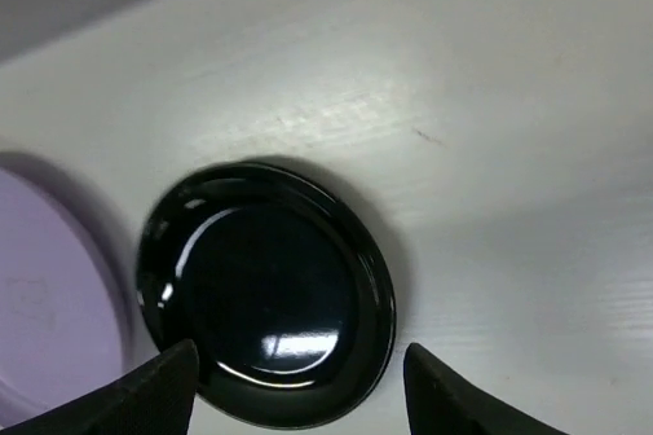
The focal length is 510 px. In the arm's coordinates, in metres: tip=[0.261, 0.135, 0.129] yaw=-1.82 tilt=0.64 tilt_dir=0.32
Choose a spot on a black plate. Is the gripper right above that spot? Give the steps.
Black plate: pixel (260, 268)
Spot straight below the gripper: (386, 262)
Offset right in the picture ≈ -0.066 m
Offset up in the picture ≈ -0.012 m
Picture right, in the arm's axes = (cos(yaw), sin(yaw)) = (cos(-1.82), sin(-1.82)) = (-0.247, -0.969)
Picture up, in the arm's axes = (-sin(yaw), cos(yaw)) = (0.969, -0.247)
Move = offset right × picture right + offset up × picture up = -0.066 × (-0.247, -0.969) + (-0.012) × (0.969, -0.247) = (0.005, 0.067) m
Goal = tip + move = (0.261, 0.135) + (0.005, 0.067) = (0.266, 0.202) m
Distance to move = √(0.005² + 0.067²) = 0.067 m
Lined up (within 0.02 m)? 0.067 ≥ 0.02, so no
